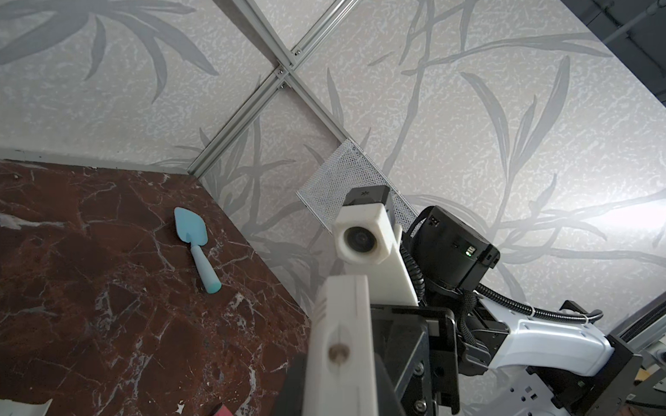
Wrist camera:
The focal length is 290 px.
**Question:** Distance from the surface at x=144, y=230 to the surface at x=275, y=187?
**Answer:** approx. 35.7 centimetres

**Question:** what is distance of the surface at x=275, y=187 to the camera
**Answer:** approx. 81.4 centimetres

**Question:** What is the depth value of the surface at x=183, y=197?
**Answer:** approx. 67.4 centimetres

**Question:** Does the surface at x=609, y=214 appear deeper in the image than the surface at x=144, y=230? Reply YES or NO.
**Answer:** YES

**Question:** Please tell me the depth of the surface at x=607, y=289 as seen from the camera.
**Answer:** approx. 67.4 centimetres

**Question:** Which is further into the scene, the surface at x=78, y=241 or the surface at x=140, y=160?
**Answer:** the surface at x=140, y=160

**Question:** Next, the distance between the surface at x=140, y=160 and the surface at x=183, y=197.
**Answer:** approx. 12.0 centimetres

